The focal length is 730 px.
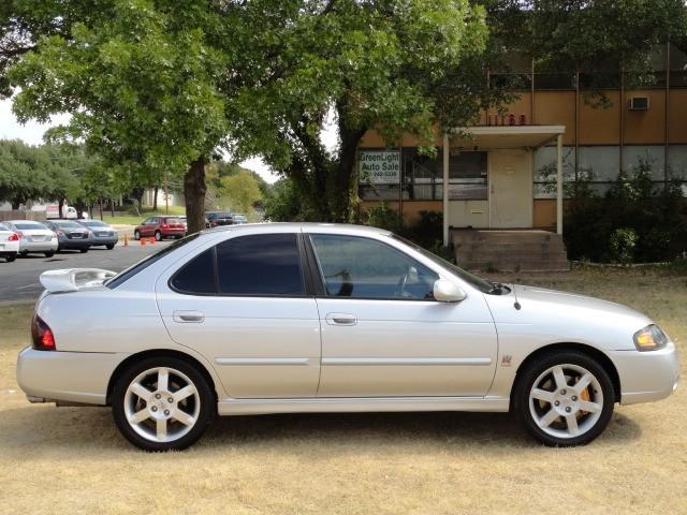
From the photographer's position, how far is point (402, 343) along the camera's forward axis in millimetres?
4805

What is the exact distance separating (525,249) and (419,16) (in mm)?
7674

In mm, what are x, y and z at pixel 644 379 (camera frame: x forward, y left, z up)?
(4879, -2020, -818)

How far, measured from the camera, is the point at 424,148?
1208 centimetres

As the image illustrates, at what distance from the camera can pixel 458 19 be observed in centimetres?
1062

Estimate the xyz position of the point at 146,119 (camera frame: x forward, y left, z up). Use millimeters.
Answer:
(8531, 2311, 1618)

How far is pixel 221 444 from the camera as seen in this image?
5.02 m

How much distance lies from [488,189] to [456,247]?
11.4ft

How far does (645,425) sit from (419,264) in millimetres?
2107

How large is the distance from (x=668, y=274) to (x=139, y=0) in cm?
1181

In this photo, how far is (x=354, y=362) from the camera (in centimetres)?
480

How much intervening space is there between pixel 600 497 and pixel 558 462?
535mm

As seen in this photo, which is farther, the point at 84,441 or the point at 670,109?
the point at 670,109

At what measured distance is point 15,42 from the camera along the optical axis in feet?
44.6

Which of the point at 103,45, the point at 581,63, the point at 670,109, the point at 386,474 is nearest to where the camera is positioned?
the point at 386,474

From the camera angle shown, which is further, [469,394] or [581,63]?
[581,63]

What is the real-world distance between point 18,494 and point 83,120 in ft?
18.0

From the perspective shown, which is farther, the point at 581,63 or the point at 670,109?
the point at 670,109

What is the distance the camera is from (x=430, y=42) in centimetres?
1066

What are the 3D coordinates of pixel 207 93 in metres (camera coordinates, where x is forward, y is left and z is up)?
(8.71, 1.63, 1.96)

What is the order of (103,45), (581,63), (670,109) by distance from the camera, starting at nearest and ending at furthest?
(103,45)
(581,63)
(670,109)

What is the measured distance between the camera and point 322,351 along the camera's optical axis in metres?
4.80

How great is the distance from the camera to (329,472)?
4.48 meters
